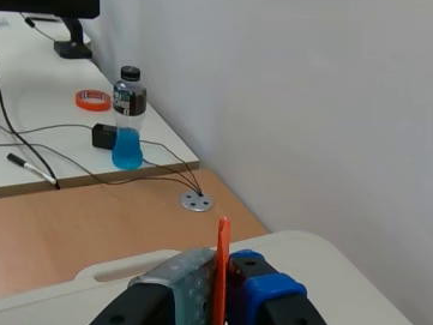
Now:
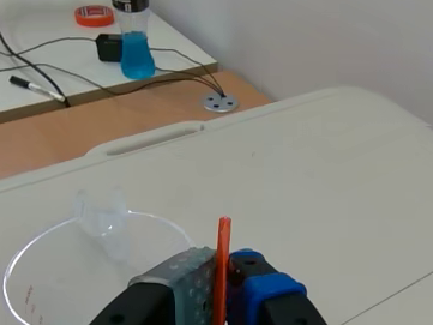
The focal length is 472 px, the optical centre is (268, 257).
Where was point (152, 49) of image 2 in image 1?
[143, 142]
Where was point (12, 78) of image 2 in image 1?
[10, 155]
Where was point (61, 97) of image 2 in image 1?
[53, 180]
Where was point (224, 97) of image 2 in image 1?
[201, 196]
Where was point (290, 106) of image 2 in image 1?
[255, 245]
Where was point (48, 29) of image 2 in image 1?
[49, 108]
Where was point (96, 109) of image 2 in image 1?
[84, 195]
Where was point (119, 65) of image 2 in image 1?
[110, 153]
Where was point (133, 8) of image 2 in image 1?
[131, 113]
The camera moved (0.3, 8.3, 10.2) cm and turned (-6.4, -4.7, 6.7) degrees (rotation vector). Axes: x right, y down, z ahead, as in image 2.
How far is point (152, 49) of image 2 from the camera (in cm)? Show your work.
Match in image 1: (143, 142)
Lens distortion: small
With the camera's turn undone = (143, 142) rotated by (6.4, 4.7, -6.7) degrees = (165, 101)
Shift in y = 101 - 49 = 52 px
Pixels from centre = 101 - 257 = -156 px
Depth = (focal length * move down - pixels from centre * move ahead) / shift = (472 * 8.3 - (-156) * 10.2) / 52 = (3917.6 - (-1591.2)) / 52 = 5508.8 / 52 = 105.9 cm
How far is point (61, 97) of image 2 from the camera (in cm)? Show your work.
Match in image 1: (53, 180)
Lens distortion: small
With the camera's turn undone = (53, 180) rotated by (6.4, 4.7, -6.7) degrees = (84, 152)
Shift in y = 152 - 97 = 55 px
Pixels from centre = 152 - 257 = -105 px
Depth = (focal length * move down - pixels from centre * move ahead) / shift = (472 * 8.3 - (-105) * 10.2) / 55 = (3917.6 - (-1071)) / 55 = 4988.6 / 55 = 90.7 cm
